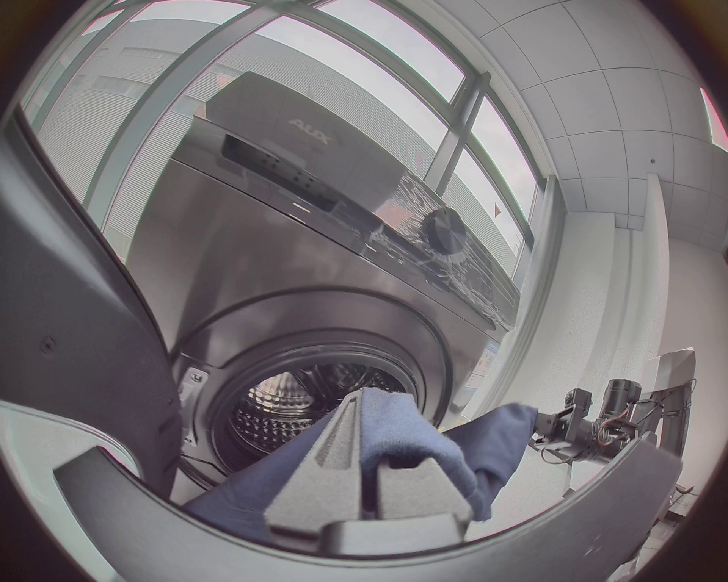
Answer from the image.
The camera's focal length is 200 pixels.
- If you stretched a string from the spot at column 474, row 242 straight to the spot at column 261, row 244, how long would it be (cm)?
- 27.4 cm.
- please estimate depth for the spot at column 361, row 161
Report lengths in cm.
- 17.3 cm.
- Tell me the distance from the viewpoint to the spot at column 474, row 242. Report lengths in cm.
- 26.4 cm.
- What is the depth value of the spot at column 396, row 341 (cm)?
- 24.9 cm.
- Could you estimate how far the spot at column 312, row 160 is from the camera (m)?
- 0.151 m.
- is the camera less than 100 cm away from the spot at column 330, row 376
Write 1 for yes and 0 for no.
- 1
